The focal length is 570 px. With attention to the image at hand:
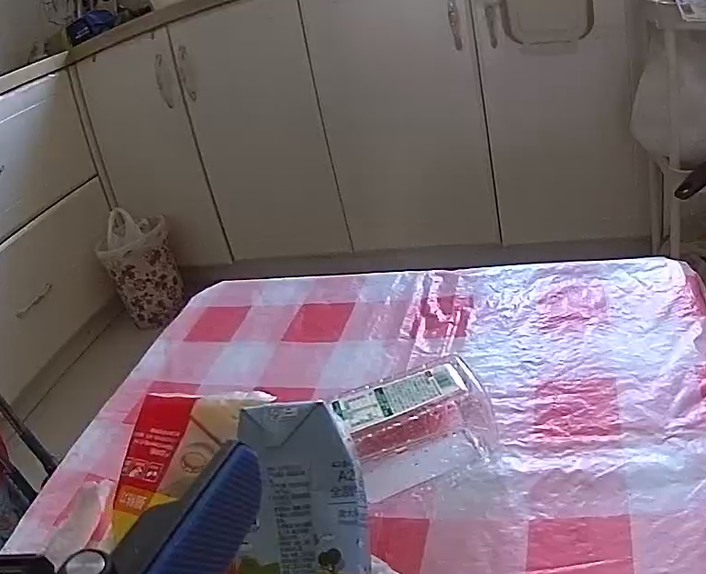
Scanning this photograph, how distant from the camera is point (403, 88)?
1.159 m

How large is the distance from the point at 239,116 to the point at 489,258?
0.700 metres

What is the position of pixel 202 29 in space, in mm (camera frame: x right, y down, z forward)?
(-391, -603, 1234)

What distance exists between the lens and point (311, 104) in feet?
4.104

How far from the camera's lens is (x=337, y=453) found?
24.8 centimetres

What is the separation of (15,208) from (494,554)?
1438 millimetres

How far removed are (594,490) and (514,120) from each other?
0.965 meters

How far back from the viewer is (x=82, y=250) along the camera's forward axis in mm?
1489

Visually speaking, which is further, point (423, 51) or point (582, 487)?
point (423, 51)

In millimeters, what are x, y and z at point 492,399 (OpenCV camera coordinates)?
(93, 77, 368)

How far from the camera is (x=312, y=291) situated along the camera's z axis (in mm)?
559

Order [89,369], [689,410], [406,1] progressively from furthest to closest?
1. [89,369]
2. [406,1]
3. [689,410]

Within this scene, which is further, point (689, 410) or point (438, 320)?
point (438, 320)

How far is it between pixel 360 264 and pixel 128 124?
0.759 meters

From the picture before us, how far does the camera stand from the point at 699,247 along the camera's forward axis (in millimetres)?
945

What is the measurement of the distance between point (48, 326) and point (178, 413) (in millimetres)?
1286

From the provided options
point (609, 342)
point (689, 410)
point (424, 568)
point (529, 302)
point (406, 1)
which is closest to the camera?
point (424, 568)

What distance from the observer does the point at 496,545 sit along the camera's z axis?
271mm

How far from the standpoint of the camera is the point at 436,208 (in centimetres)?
128.4

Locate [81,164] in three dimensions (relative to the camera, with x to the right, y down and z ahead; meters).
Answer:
(-0.810, -0.342, 1.490)

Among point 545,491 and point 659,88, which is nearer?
point 545,491

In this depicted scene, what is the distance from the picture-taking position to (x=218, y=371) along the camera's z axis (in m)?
0.482

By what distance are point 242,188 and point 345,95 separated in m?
0.383
